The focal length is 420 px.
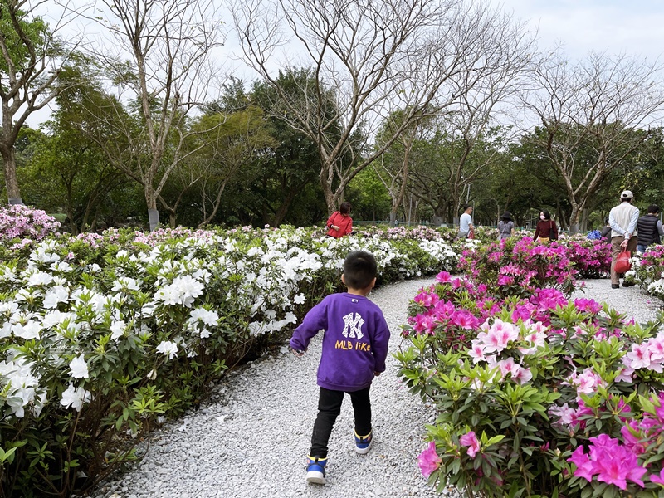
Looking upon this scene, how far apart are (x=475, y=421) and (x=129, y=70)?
1499 centimetres

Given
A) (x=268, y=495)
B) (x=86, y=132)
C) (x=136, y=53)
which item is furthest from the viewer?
(x=86, y=132)

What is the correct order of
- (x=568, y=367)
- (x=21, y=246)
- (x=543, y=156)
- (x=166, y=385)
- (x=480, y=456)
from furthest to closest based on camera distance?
(x=543, y=156) → (x=21, y=246) → (x=166, y=385) → (x=568, y=367) → (x=480, y=456)

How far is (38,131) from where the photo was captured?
2098cm

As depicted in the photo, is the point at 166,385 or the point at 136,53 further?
the point at 136,53

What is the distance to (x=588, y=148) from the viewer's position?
25.5 m

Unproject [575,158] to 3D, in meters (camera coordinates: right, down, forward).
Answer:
(14.91, -5.56, 25.98)

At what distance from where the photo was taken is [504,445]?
1612 millimetres

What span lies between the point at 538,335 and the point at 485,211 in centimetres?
5227

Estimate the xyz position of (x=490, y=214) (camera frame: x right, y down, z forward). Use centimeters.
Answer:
(1919, -418, 5150)

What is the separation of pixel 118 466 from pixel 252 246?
90.5 inches

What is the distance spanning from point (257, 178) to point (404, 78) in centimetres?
1481

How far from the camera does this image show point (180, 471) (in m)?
2.51

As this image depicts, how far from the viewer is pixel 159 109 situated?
1969 centimetres

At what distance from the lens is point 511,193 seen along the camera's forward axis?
33.3 m

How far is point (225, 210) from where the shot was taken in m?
26.8

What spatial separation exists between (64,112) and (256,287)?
1862 cm

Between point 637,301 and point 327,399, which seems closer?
point 327,399

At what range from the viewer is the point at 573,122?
1962cm

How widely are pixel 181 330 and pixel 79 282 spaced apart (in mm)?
1047

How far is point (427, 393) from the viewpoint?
2.08 metres

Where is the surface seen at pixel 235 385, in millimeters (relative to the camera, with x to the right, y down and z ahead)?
(-841, 1188, 3693)

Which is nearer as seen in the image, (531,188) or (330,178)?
(330,178)
